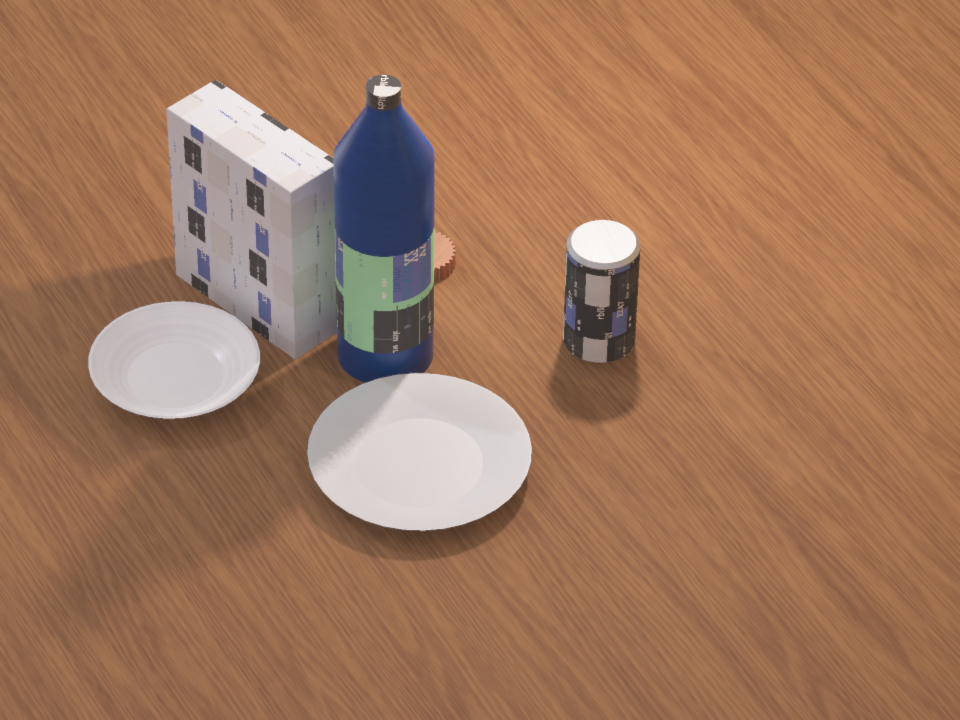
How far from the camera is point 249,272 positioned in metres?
3.297

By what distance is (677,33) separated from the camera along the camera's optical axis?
367.4 centimetres

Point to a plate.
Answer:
[174,359]

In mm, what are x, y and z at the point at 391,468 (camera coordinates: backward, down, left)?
(-3209, 95, 78)

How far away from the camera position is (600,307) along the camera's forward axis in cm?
326.5

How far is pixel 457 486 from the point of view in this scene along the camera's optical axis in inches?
125.74

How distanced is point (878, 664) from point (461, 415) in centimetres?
45.2

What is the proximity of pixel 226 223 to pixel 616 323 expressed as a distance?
0.362 metres

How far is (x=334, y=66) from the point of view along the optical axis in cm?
362.8

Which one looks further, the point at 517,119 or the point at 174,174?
the point at 517,119

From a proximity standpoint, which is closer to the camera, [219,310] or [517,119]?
[219,310]

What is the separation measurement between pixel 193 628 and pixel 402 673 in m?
0.183

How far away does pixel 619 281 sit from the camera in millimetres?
3248

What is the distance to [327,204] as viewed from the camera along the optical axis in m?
3.228

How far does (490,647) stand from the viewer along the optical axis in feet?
10.042

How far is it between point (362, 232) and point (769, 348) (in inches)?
16.27

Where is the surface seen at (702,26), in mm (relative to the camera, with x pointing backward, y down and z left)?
(-3683, -336, -224)
